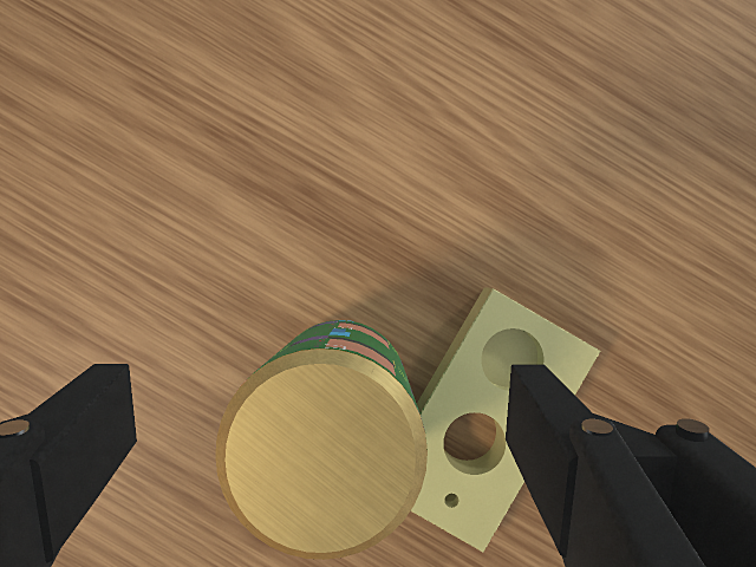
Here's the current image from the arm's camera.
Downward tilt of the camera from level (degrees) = 89°
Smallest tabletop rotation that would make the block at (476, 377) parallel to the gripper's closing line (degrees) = 60°
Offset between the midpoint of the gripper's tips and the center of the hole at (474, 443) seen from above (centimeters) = 8 cm
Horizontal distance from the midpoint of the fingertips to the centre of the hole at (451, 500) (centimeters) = 9 cm
